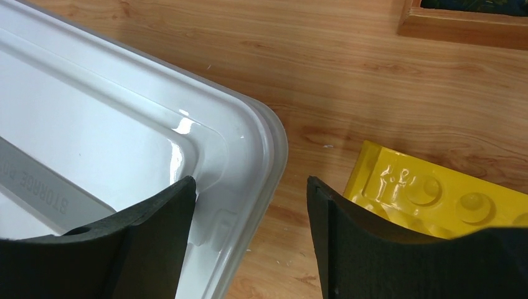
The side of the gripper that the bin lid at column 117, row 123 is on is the left.
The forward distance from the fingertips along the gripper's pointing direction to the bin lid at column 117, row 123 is 3.1cm.
